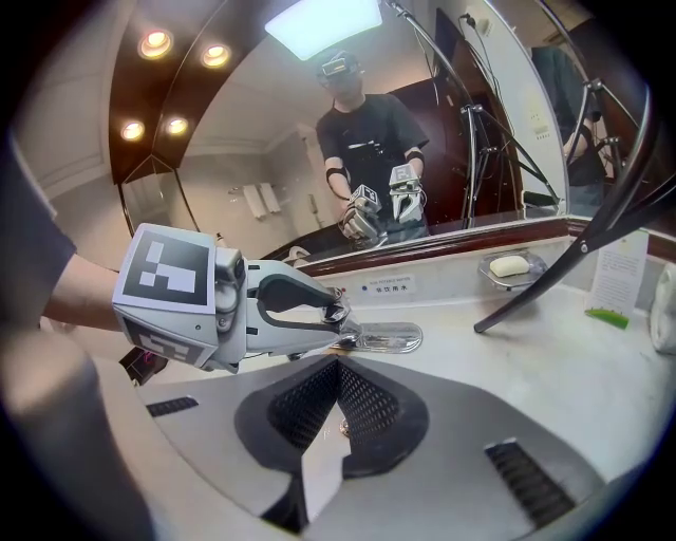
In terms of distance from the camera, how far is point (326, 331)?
0.160 m

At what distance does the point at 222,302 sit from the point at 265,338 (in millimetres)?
46

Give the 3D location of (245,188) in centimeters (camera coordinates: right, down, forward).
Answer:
(-98.8, -88.7, 139.7)

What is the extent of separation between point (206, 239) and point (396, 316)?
12.66 inches

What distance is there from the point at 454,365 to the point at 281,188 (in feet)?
7.272

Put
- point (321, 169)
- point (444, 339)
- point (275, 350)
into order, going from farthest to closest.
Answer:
point (321, 169) > point (444, 339) > point (275, 350)

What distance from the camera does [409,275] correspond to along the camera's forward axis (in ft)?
0.944

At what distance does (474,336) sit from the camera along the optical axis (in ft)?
0.631

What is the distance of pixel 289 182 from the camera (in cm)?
174.6

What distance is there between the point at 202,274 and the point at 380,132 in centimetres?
88.8

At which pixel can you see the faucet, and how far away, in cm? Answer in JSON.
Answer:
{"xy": [386, 338], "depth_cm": 26.4}

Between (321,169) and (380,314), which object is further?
(321,169)

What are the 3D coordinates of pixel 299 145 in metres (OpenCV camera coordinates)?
(-0.474, -1.487, 1.516)

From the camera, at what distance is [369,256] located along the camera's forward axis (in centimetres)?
30.5

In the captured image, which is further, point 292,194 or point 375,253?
point 292,194

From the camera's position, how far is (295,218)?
195.6 cm

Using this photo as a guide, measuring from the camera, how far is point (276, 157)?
1640 millimetres

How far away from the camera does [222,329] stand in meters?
0.102
